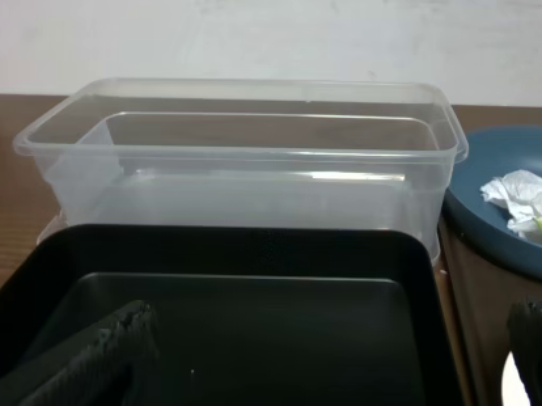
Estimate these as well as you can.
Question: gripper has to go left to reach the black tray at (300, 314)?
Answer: yes

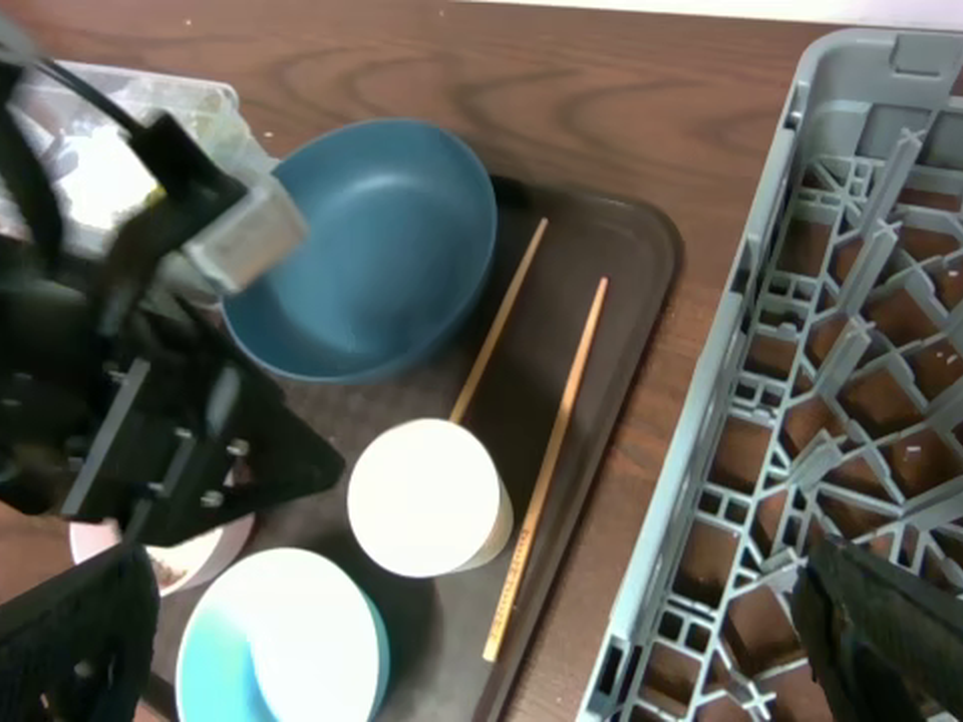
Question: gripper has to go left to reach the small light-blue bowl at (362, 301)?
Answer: yes

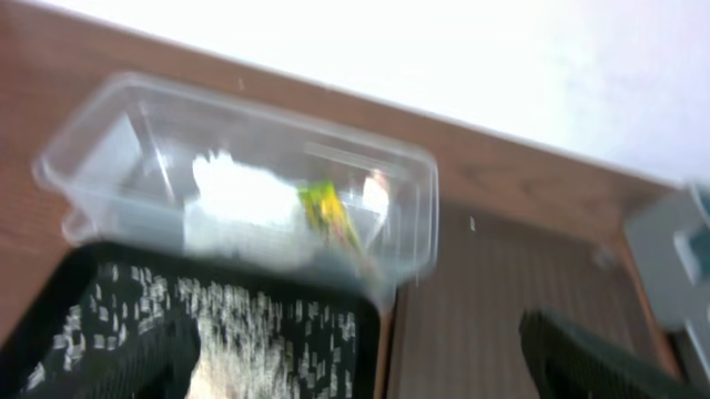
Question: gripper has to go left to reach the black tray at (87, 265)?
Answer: yes

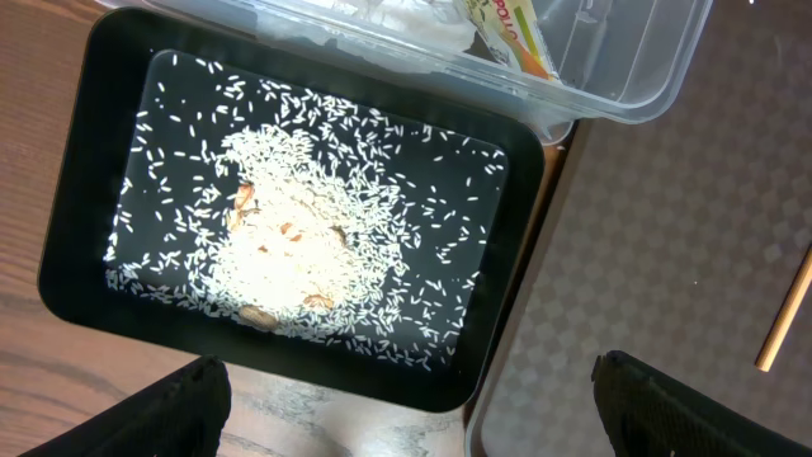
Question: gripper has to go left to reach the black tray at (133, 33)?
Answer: yes

